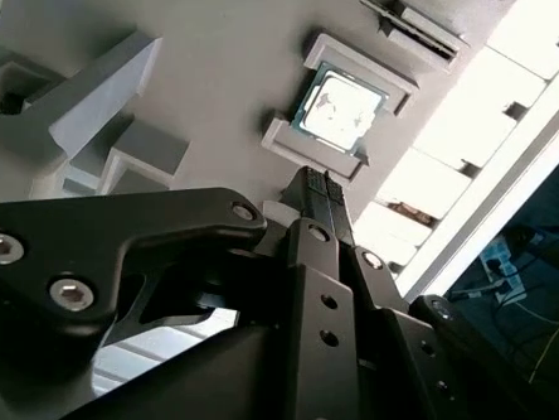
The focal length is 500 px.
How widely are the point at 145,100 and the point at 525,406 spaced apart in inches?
9.24

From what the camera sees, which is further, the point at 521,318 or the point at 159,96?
the point at 521,318

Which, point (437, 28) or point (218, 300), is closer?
point (218, 300)

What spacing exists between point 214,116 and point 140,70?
0.150ft

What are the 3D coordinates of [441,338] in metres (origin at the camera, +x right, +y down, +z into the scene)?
(0.037, 0.029, 0.112)

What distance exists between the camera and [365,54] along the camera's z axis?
249 mm

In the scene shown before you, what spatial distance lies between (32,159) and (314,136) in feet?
0.508

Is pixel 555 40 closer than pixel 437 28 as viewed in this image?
No

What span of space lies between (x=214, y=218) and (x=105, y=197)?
0.076ft

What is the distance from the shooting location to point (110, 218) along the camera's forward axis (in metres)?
0.091

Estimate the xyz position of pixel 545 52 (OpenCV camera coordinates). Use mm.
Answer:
(136, -80, 255)

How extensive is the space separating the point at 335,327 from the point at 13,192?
4.05 inches

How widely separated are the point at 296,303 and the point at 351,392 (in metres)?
0.021

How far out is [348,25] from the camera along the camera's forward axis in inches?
9.74

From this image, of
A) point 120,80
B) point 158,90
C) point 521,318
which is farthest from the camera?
point 521,318

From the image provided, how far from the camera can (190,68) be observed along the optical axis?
261 mm

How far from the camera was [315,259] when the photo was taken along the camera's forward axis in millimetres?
114

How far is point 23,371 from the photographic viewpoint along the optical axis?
6.9cm

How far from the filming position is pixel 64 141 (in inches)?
6.53

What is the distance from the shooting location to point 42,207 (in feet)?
0.278

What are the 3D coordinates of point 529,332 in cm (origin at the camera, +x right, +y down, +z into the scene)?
(72.3, 35.3, 140.8)

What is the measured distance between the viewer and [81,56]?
26.1cm

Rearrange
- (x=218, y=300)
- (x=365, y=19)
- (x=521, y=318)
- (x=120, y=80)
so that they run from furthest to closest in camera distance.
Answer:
(x=521, y=318) → (x=365, y=19) → (x=120, y=80) → (x=218, y=300)
